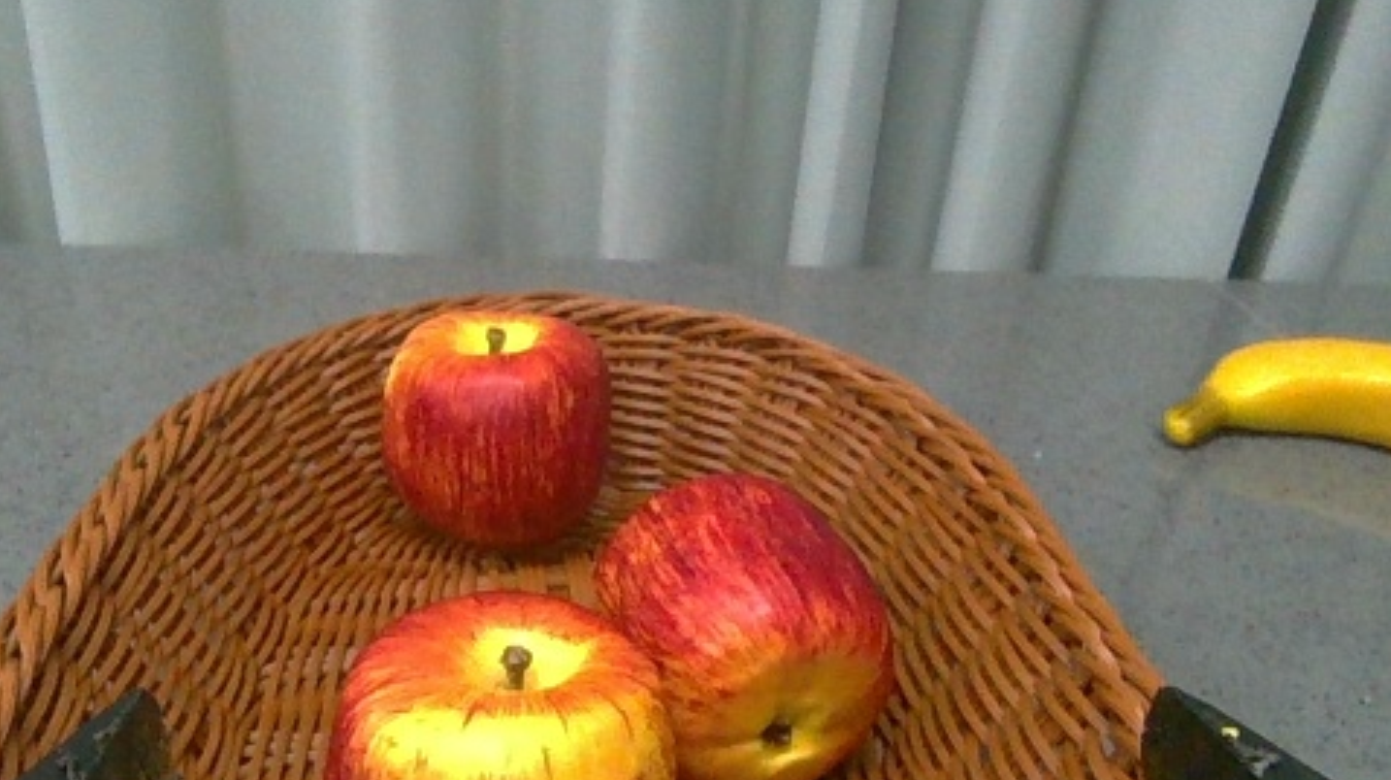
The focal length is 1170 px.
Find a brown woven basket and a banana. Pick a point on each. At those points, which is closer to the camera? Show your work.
Brown woven basket: at (245, 548), depth ≈ 33.3 cm
Banana: at (1351, 388), depth ≈ 45.3 cm
Comparison: 33.3 < 45.3
Closer to the camera: brown woven basket
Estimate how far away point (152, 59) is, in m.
0.602
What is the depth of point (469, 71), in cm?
61.0
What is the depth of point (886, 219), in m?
0.643
